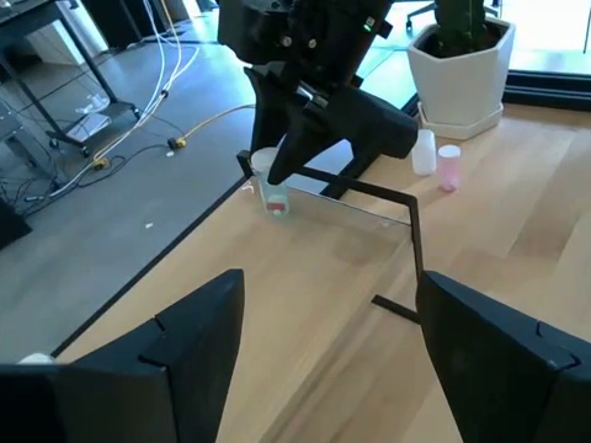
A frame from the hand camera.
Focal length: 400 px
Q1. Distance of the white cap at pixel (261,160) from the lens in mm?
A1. 340 millimeters from the camera.

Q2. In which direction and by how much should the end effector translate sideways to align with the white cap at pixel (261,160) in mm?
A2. Should be 39 millimeters to the left.

